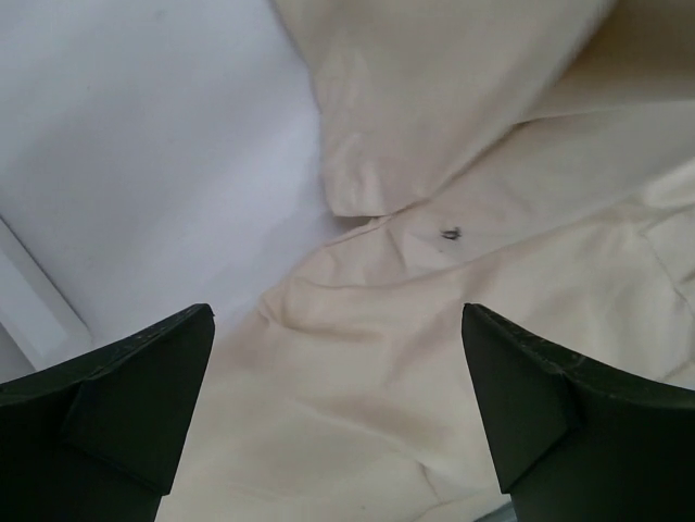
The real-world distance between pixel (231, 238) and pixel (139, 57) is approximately 130 millimetres.
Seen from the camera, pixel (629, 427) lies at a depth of 61 millimetres.
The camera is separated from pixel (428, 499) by 307 millimetres.
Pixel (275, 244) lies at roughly 285 millimetres from the camera.
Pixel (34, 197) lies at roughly 304 millimetres from the camera.
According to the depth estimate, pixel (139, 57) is 271 millimetres from the camera.
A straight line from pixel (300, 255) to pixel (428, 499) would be 200 millimetres long.
